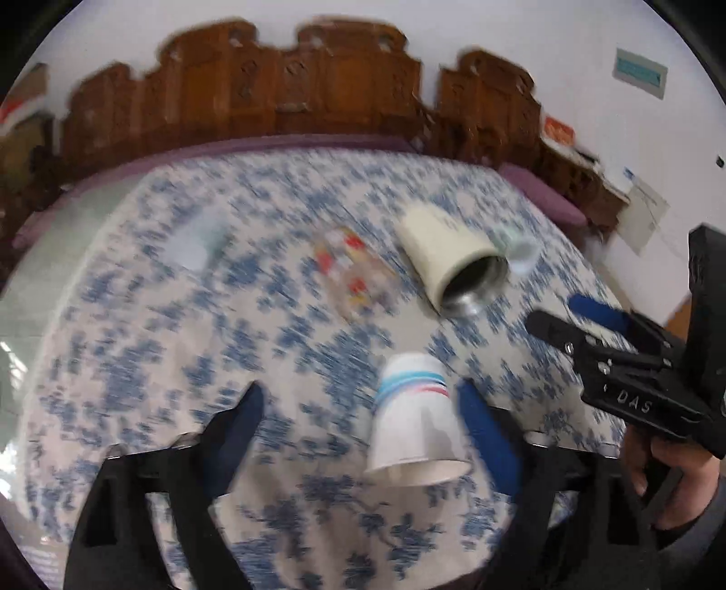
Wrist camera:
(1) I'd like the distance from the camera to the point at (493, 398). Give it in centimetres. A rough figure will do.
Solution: 24 cm.
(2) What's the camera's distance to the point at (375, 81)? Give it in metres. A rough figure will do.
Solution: 0.99 m.
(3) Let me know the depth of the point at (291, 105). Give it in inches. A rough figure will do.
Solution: 39 in.
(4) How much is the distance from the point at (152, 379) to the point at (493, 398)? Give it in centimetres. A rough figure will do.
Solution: 33 cm.
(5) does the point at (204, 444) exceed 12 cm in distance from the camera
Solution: Nope.
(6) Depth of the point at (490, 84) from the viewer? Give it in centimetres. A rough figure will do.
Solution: 101 cm.
